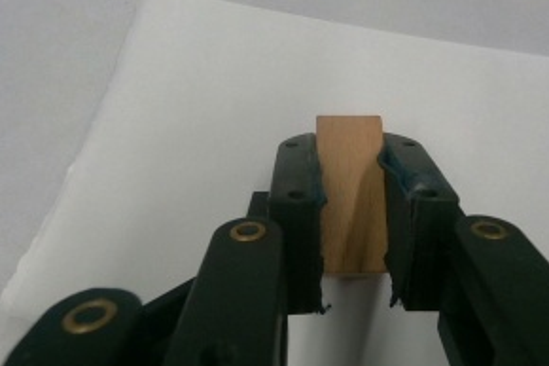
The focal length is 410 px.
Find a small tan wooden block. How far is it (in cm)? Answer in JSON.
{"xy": [349, 135], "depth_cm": 10.1}
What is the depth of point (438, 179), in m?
0.086
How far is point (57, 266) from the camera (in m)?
0.107
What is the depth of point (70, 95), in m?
0.118
